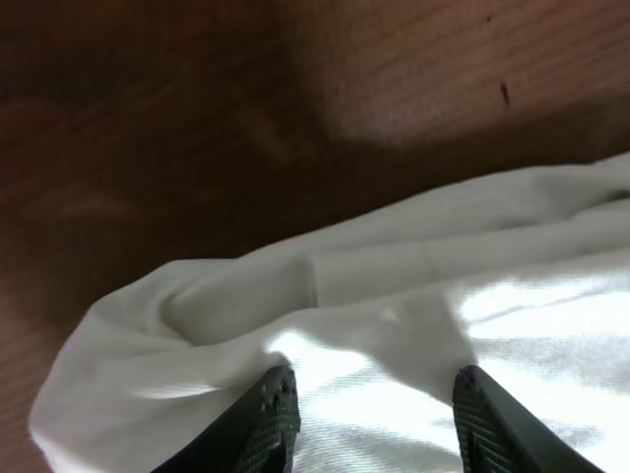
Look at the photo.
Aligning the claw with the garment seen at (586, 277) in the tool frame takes 5.4 cm to the right and 1.6 cm up.
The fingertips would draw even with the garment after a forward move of 2.1 cm.
